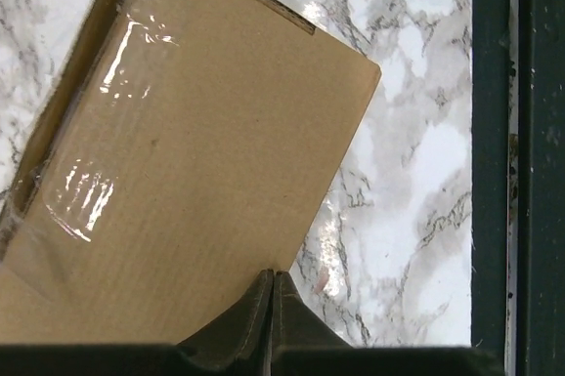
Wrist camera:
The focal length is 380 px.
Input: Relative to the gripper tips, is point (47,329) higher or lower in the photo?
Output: lower
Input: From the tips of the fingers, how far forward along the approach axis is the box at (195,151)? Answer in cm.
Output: 3.2 cm
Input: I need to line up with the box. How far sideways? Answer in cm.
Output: 2.9 cm to the left
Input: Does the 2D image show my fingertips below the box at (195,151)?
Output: yes
